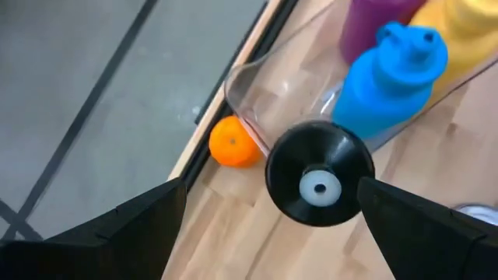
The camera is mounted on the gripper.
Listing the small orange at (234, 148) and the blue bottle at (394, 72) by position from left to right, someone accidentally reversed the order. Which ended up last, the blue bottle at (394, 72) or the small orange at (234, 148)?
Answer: the small orange
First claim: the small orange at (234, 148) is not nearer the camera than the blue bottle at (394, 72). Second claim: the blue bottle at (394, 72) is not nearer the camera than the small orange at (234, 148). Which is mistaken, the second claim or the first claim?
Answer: the second claim
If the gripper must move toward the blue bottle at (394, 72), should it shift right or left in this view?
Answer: right
